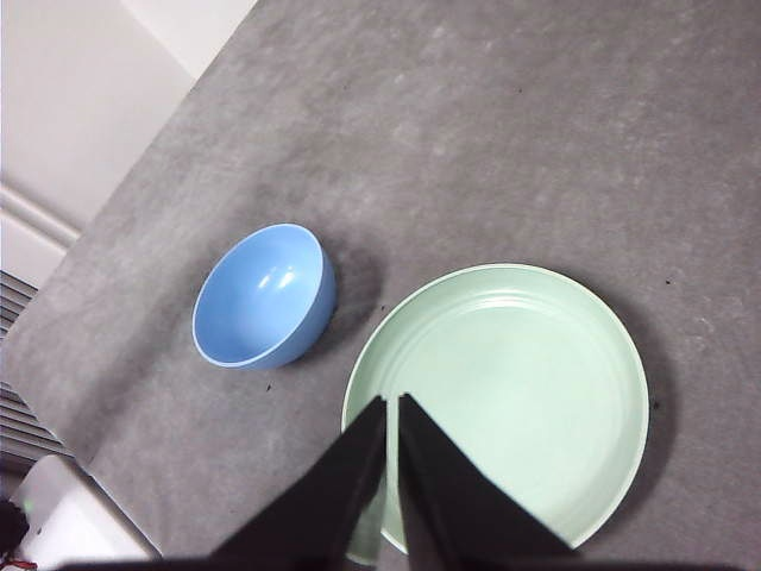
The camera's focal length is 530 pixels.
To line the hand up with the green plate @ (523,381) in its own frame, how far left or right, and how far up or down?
3.5 inches to the right, then 4.7 inches down
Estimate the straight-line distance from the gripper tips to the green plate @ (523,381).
10.1 inches
